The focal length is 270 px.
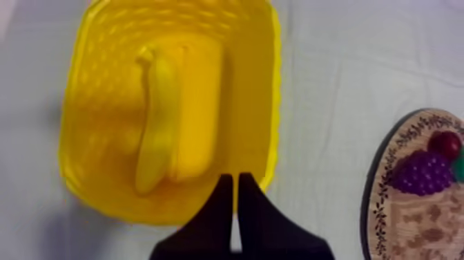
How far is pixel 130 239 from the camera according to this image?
0.309 metres

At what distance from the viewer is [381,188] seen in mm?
334

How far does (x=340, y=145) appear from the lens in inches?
13.73

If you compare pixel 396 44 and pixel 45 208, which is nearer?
pixel 45 208

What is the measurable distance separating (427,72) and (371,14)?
0.149 metres

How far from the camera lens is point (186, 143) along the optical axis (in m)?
0.324

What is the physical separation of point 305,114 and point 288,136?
0.040 m

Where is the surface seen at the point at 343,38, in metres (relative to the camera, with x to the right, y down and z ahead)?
(0.173, -0.144, 0.370)

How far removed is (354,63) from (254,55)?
19.7 centimetres

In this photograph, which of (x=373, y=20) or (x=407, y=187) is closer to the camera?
(x=407, y=187)

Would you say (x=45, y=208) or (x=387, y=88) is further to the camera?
(x=387, y=88)

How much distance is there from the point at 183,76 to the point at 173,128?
0.067 m

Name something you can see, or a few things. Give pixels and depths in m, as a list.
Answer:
- yellow basket (259,89): 0.248 m

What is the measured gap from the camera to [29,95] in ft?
1.069

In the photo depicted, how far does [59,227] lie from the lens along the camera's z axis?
11.87 inches

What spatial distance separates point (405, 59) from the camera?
1.237ft

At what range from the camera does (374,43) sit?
0.374 meters

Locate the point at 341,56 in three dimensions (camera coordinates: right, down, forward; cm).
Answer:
(16.4, -11.4, 36.6)
